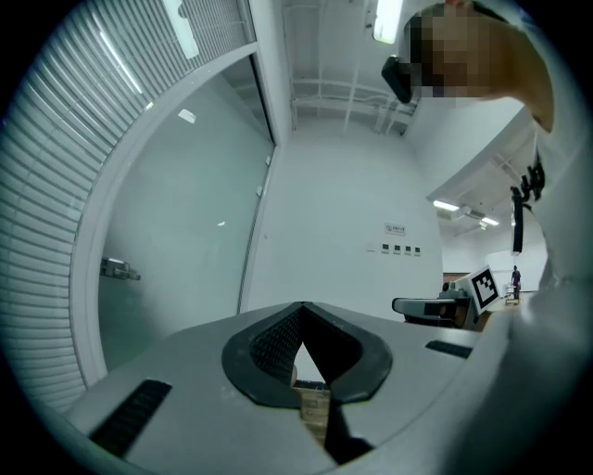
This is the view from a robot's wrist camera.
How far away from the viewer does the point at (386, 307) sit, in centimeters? 111.5 cm
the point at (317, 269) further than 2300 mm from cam No
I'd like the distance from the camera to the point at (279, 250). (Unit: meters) 1.267 m
